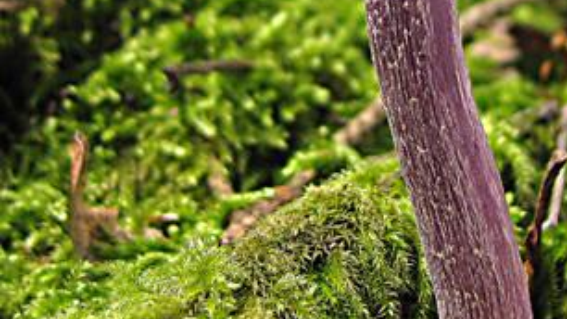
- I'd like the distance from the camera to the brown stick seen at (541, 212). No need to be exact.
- It's 10 cm away.
